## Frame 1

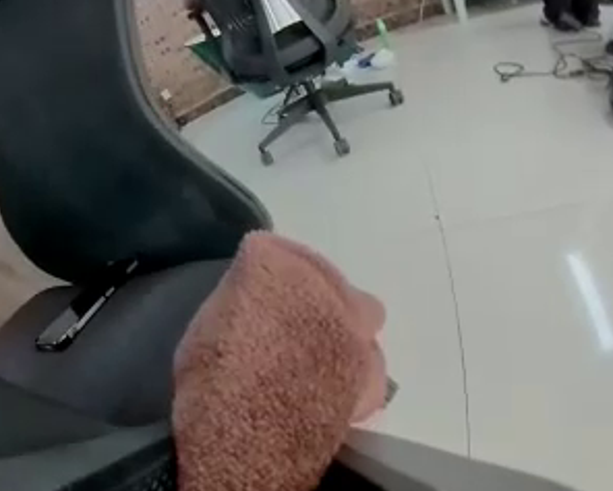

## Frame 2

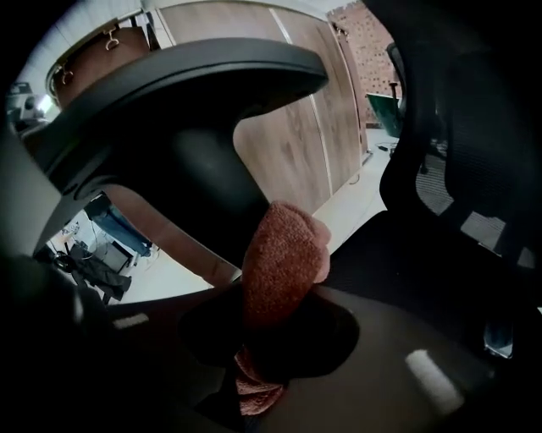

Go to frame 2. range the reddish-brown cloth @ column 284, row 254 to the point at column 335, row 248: 0.645 meters.
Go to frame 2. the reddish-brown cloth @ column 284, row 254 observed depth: 0.066 meters.
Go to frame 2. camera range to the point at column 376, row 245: 0.130 meters.
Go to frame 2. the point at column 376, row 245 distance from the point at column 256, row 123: 0.355 meters.
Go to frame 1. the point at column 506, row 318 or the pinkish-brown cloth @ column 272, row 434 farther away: The point at column 506, row 318.
